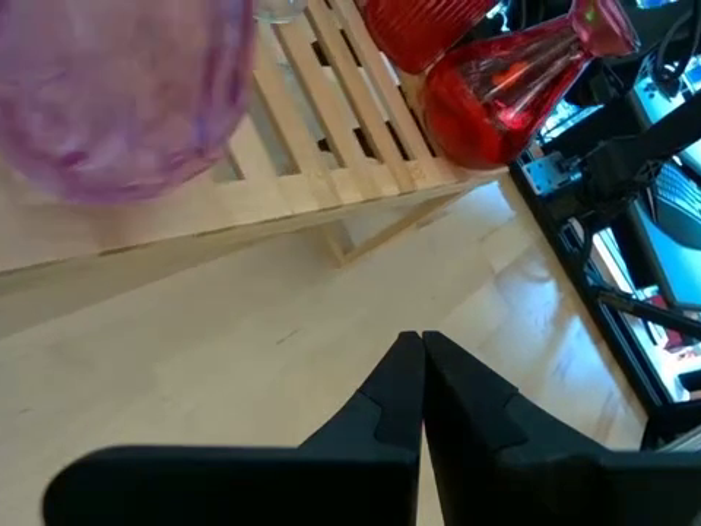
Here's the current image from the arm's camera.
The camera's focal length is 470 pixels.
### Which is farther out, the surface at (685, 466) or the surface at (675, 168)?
the surface at (675, 168)

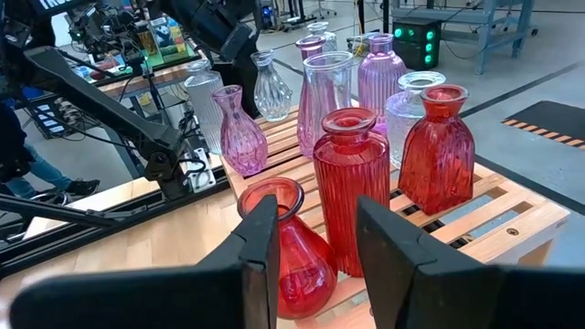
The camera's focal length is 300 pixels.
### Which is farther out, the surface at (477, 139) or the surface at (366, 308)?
the surface at (477, 139)

